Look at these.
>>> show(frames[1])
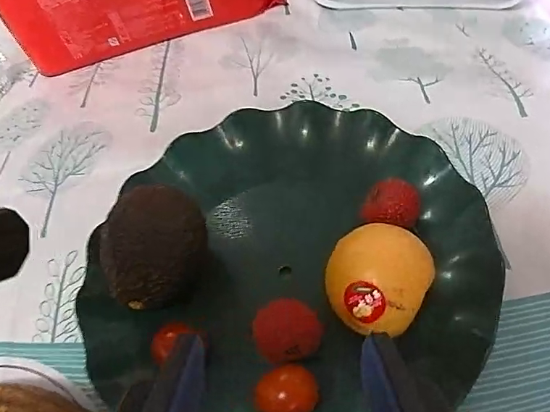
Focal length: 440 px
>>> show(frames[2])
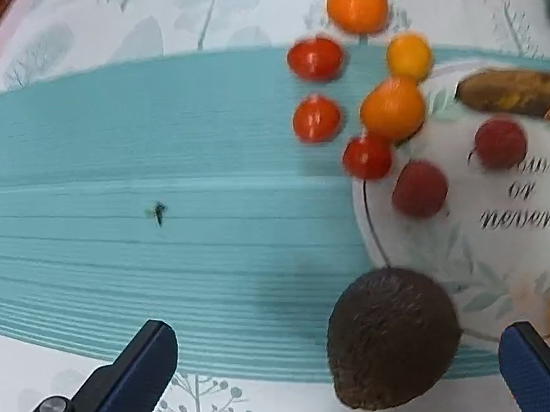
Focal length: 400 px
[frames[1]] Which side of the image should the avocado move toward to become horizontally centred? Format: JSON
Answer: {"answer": "right"}
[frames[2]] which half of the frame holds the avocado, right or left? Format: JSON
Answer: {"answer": "right"}
